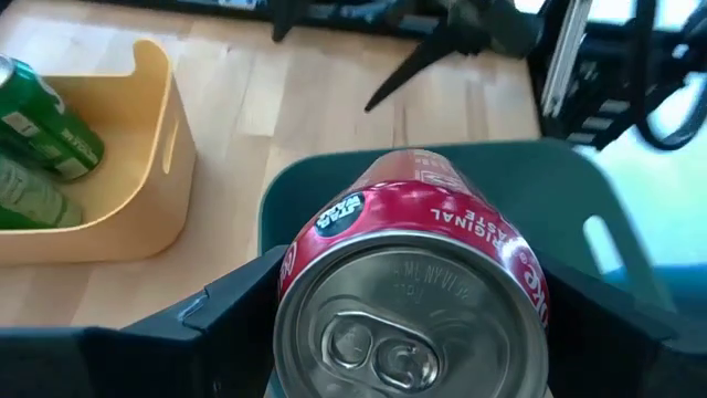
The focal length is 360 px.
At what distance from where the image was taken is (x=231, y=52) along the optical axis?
0.469 m

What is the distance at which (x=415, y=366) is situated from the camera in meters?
0.072

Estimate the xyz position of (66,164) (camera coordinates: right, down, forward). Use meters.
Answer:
(-0.280, -0.037, 0.342)

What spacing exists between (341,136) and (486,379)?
1.226 feet

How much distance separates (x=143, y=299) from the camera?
32.8cm

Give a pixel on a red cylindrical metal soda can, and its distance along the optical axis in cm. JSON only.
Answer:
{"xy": [414, 293], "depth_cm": 7.0}

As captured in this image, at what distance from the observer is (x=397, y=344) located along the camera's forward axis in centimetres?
7.2

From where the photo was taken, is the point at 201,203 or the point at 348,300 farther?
the point at 201,203

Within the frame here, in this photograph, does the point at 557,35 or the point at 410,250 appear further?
the point at 557,35

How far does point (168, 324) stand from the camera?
0.061m

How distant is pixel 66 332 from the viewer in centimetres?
3.6

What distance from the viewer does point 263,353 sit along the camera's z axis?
0.084 m

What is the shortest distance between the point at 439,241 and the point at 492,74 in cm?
49.1

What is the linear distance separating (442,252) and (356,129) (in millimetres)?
374

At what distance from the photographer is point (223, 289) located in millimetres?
76

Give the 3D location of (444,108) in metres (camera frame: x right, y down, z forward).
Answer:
(0.112, -0.119, 0.455)

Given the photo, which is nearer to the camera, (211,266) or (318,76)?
(211,266)

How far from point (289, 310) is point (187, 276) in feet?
1.009
